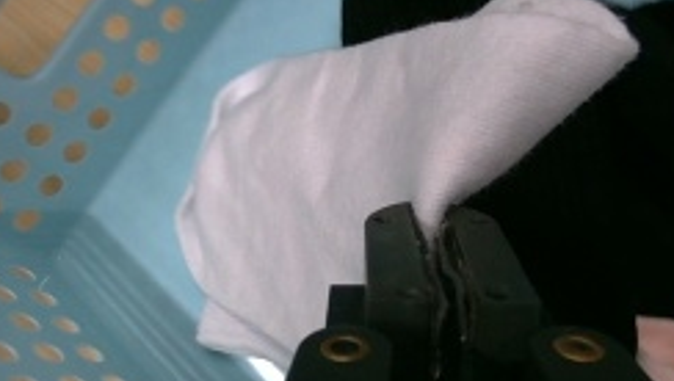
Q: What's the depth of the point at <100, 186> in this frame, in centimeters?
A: That's 23.5 centimeters.
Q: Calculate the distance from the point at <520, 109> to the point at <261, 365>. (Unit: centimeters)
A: About 12.5 centimeters.
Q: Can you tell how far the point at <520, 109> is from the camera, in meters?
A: That's 0.101 meters.
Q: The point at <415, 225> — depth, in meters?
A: It's 0.107 meters away.
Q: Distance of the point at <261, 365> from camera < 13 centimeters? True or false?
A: false
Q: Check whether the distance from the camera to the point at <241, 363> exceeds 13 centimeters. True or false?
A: true
